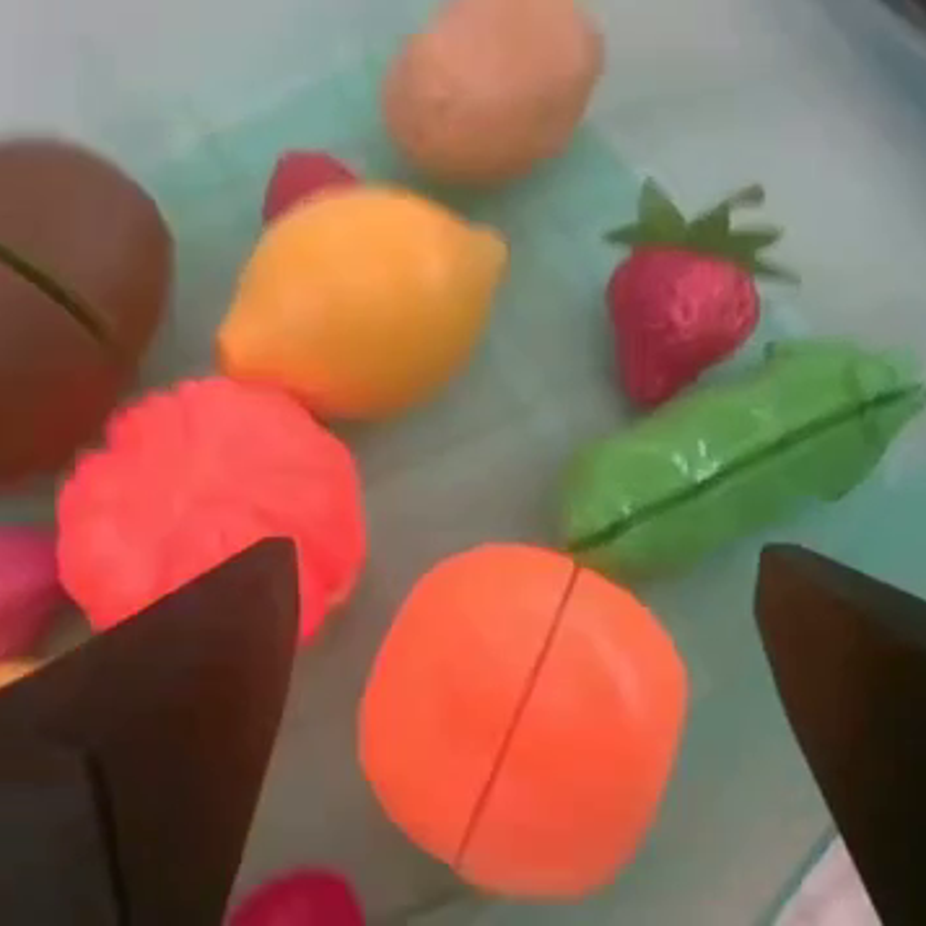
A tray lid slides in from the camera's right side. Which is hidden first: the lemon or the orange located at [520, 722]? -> the orange
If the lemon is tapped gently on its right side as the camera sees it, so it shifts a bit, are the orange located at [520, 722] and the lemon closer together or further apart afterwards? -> further apart
